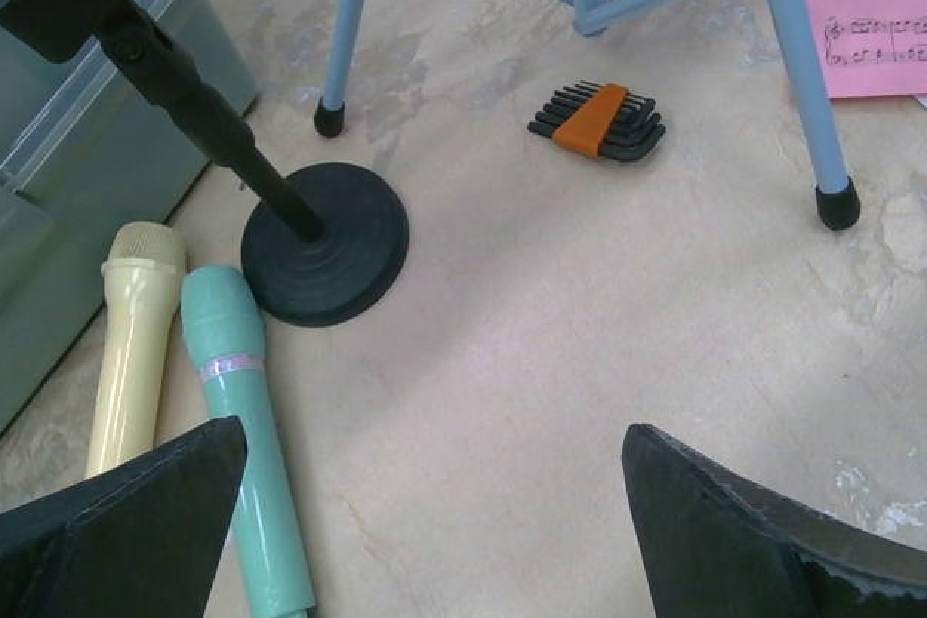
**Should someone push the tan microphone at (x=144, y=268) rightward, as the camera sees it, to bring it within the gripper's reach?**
yes

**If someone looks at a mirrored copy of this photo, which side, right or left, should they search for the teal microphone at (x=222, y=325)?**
right

